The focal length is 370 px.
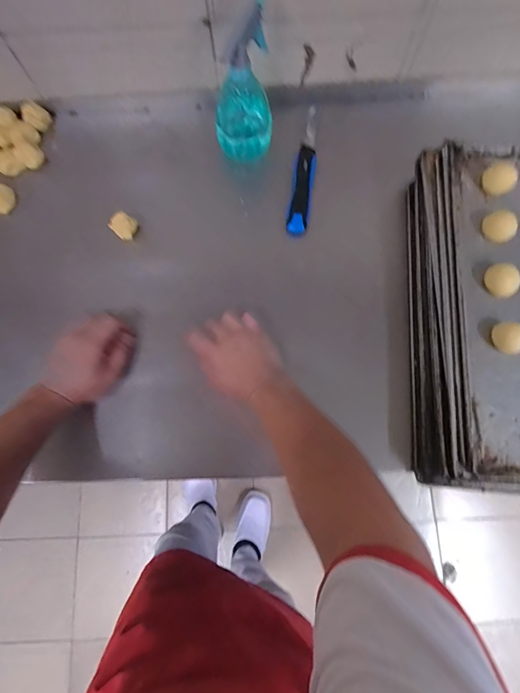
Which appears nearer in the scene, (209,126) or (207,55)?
(207,55)

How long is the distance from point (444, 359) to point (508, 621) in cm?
122.9

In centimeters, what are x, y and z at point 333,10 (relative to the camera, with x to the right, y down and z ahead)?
(10.6, -48.3, 53.6)

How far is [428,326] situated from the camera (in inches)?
20.31

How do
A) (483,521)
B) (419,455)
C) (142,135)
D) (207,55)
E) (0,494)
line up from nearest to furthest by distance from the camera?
(0,494), (419,455), (207,55), (142,135), (483,521)

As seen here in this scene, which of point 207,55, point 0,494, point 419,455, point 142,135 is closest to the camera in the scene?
point 0,494

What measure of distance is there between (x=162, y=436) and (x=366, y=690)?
38.5 centimetres

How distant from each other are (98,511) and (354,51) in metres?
1.46

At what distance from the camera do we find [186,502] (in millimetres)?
1290

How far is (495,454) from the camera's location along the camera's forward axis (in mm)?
445

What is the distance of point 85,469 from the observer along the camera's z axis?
50.1 cm

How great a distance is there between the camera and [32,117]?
24.55 inches

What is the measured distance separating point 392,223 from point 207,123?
394 millimetres

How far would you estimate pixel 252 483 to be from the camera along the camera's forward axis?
127.9 cm

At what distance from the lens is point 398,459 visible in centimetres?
49.6

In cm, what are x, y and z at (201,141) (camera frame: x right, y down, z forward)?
(-11.3, -39.2, 71.4)

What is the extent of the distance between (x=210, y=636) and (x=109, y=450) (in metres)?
0.27

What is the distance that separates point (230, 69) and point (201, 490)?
3.806ft

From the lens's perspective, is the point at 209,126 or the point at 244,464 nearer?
the point at 244,464

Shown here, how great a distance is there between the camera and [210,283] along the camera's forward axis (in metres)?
0.63

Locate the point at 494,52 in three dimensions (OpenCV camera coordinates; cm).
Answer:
(36.3, -45.6, 57.9)

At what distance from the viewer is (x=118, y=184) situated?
2.319 feet

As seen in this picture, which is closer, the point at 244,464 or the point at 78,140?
the point at 244,464
